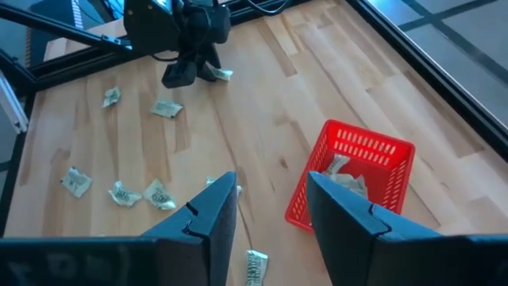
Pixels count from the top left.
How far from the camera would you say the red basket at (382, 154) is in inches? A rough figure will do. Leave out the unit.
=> 14
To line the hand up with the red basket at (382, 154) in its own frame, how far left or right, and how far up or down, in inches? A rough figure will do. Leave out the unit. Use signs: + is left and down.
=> (-6, 3)
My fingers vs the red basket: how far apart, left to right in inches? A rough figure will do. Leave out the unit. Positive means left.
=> -6
